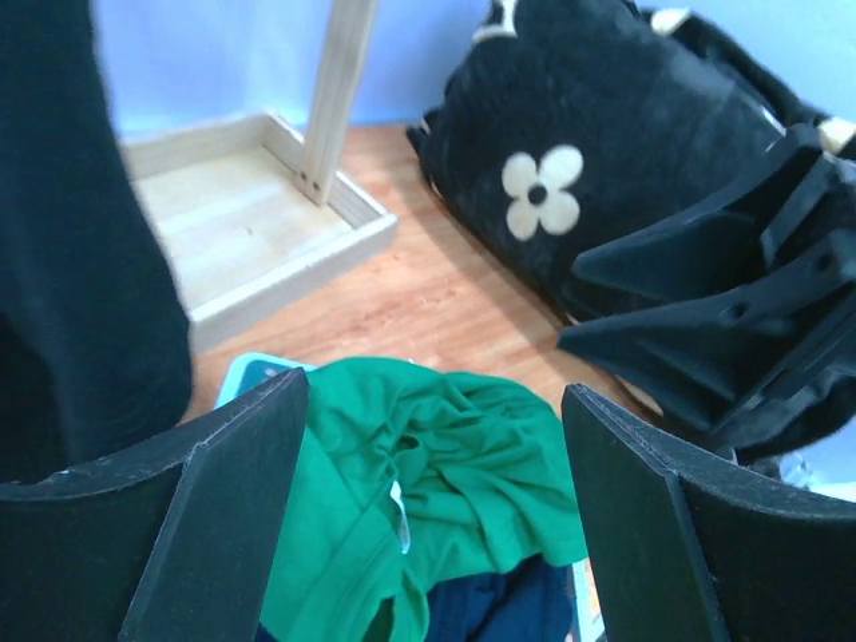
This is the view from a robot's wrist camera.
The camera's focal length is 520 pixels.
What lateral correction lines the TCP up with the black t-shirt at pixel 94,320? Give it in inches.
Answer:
left 4.0 in
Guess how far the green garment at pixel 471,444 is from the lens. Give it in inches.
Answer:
12.9 in
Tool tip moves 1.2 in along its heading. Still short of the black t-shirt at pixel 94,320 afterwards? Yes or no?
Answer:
no
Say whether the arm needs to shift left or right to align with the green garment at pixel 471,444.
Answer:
right
